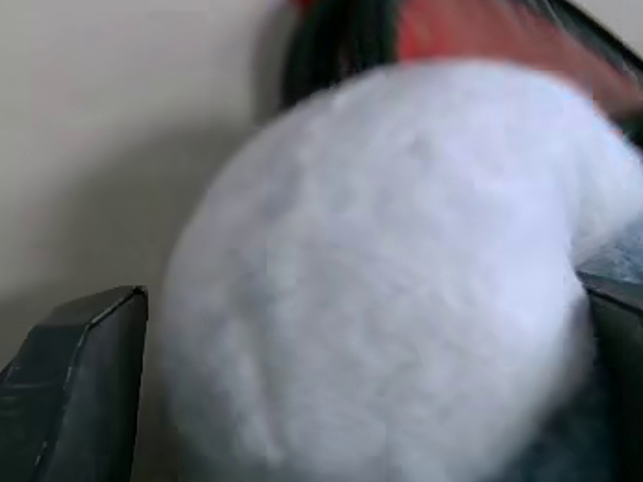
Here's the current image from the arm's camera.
proximity winner the point at (288, 15) vs the point at (188, 316) ... point at (188, 316)
line length the point at (288, 15) to the point at (632, 254) (inches) ... 5
lens-to-fluffy white-and-blue plush toy at (395, 312) distance (inches) ... 3
the point at (49, 414) to the point at (188, 316) straight line (inches) ... 1
camera depth of the point at (334, 380) (inches) ... 3
